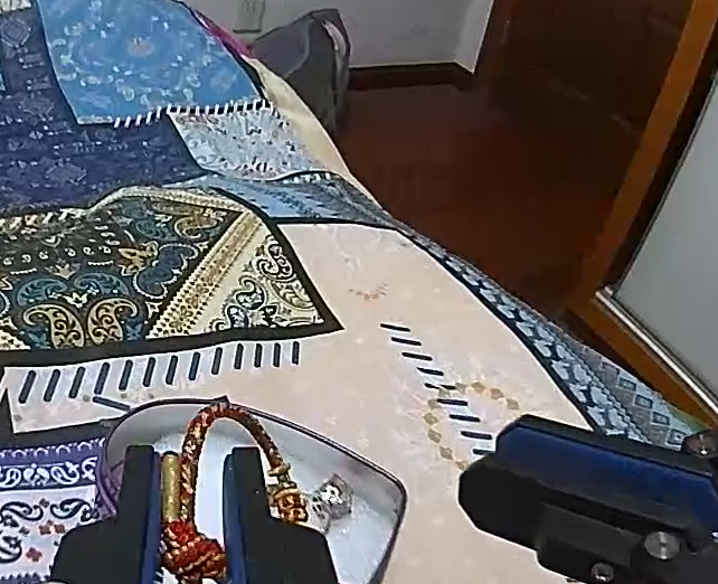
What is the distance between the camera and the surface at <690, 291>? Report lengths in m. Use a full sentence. The camera is separated from the surface at <690, 291> by 1.171 m.
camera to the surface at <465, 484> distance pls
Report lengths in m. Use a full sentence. As far as I can tell, the surface at <465, 484> is 0.145 m from the camera.
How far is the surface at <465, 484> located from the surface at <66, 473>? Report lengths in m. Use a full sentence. Going straight from the surface at <465, 484> to the surface at <66, 473> covers 0.146 m.
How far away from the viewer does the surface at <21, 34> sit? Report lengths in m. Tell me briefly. The surface at <21, 34> sits 0.578 m from the camera.
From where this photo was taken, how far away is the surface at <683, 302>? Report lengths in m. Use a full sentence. From where the picture was taken, the surface at <683, 302> is about 1.188 m away.
